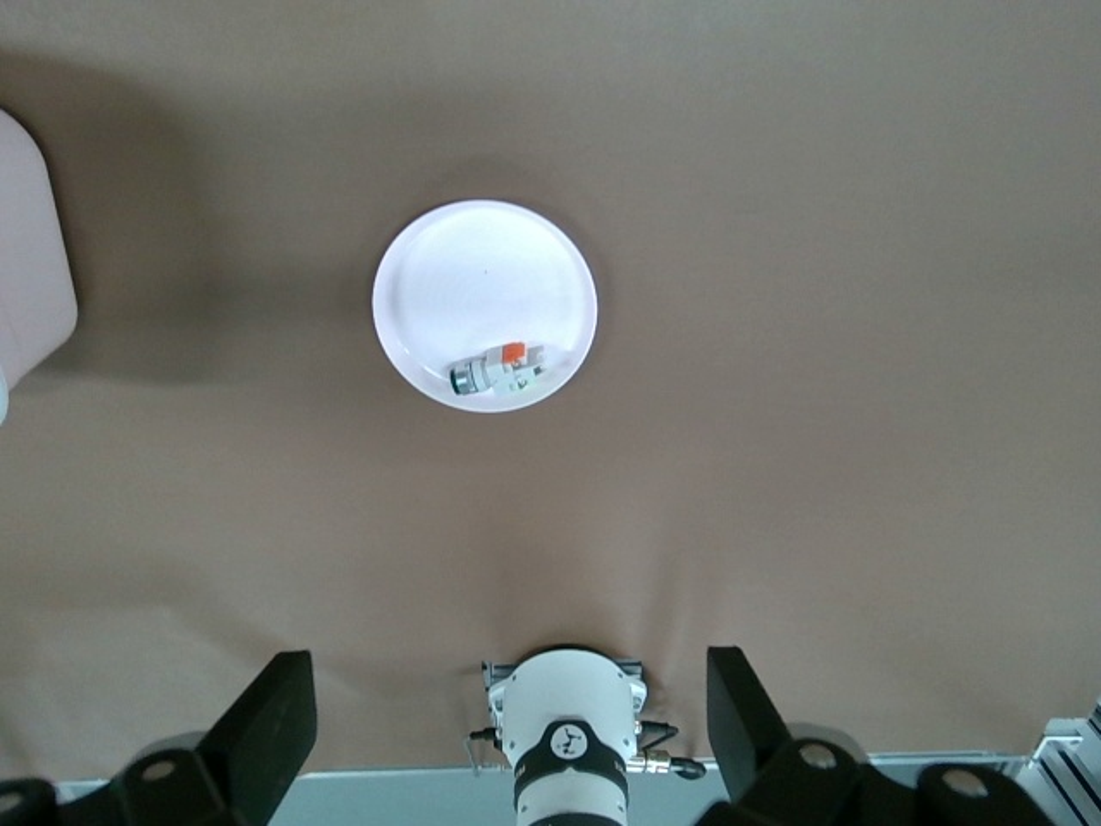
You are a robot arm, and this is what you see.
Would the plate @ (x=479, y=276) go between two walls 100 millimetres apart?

No

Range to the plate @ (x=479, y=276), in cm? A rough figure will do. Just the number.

55

